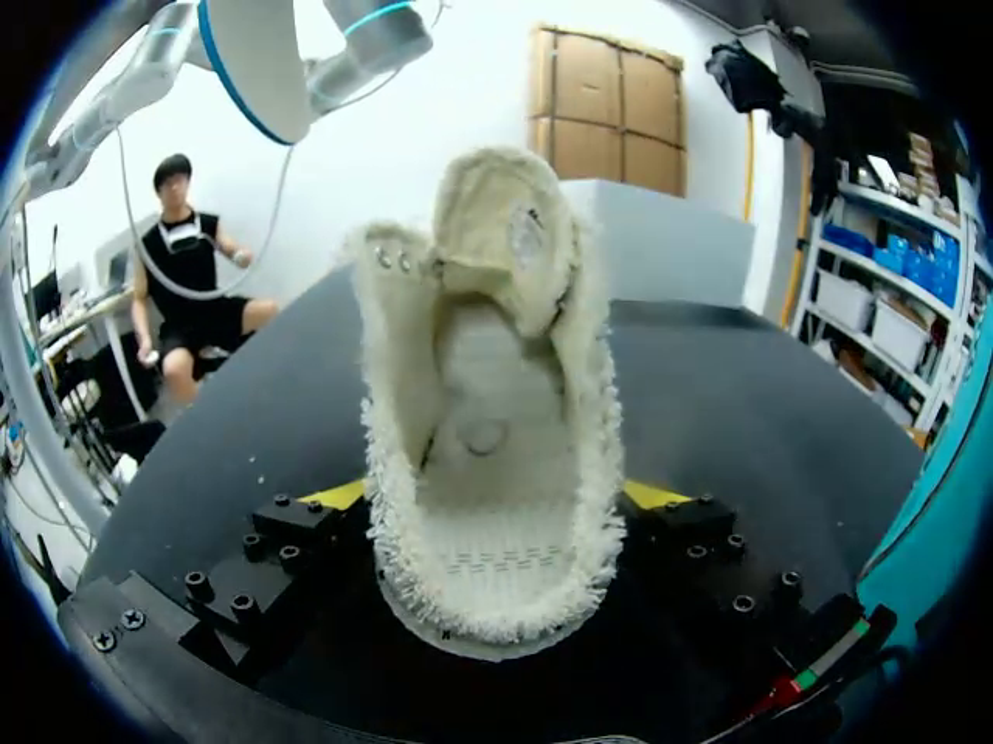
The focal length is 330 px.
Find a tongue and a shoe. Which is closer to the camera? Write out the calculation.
Tongue: at (498, 234), depth: about 14.5 cm
Shoe: at (487, 467), depth: about 12.4 cm
Compare the depths: 12.4 < 14.5
Answer: shoe
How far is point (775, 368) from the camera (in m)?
0.242
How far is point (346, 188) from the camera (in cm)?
127.5
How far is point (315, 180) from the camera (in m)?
1.224
